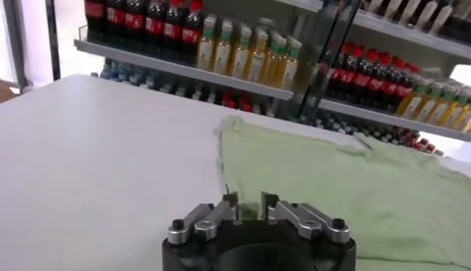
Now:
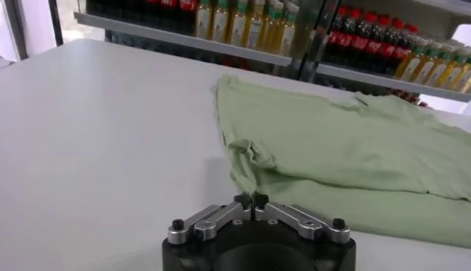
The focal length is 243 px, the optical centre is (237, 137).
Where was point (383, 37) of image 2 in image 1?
[384, 76]
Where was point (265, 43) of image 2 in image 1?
[266, 77]
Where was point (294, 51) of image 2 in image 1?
[295, 86]
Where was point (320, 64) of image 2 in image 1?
[322, 99]
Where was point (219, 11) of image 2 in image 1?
[222, 44]
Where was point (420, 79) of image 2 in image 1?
[422, 117]
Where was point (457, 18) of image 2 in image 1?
[452, 58]
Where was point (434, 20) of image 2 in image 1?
[431, 60]
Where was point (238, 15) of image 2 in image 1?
[240, 49]
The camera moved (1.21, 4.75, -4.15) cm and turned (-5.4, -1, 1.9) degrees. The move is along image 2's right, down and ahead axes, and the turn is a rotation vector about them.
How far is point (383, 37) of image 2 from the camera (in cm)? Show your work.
Match in image 1: (384, 76)
Lens distortion: small
With the camera's turn undone = (384, 76) rotated by (5.4, 1, -1.9) degrees = (392, 45)
Parallax in x = 392 - 383 = 9 px, too small to triangulate
Estimated depth ≈ 104.5 cm
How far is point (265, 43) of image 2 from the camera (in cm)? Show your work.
Match in image 1: (266, 77)
Lens distortion: small
With the camera's turn undone = (266, 77) rotated by (5.4, 1, -1.9) degrees = (269, 51)
Parallax in y = 51 - 43 = 8 px, too small to triangulate
Estimated depth ≈ 103.5 cm
